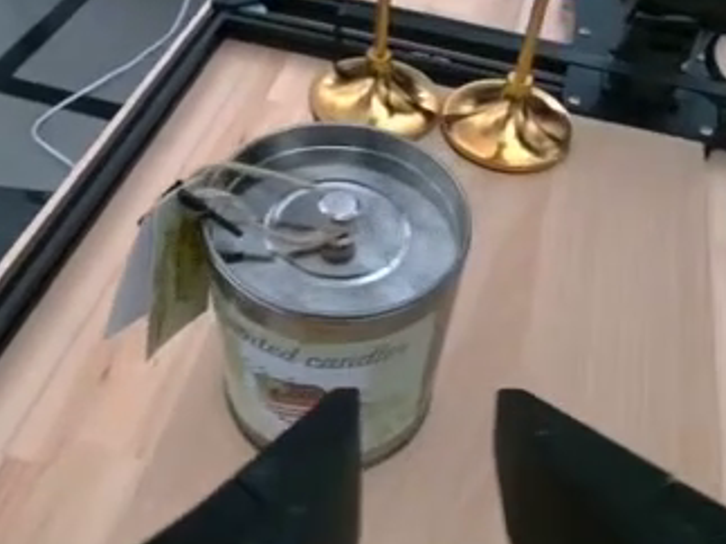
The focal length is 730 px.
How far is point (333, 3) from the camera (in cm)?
67.2
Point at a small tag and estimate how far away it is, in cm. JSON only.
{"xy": [167, 275], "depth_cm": 20.3}
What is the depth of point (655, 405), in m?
0.277
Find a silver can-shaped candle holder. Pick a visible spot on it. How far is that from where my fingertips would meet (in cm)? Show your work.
Where the fingertips would meet: pixel (433, 428), depth ≈ 11.0 cm
Silver can-shaped candle holder: pixel (322, 295), depth ≈ 19.2 cm
Forward = object depth − fingertip depth = 19.2 − 11.0 = 8.2 cm
Right of the fingertips ≈ -2.1 cm
Down from the fingertips ≈ -2.1 cm
Distance = √(forward² + right² + down²) = √(8.2² + (-2.1)² + (-2.1)²) = 8.7 cm
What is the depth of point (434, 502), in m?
0.248
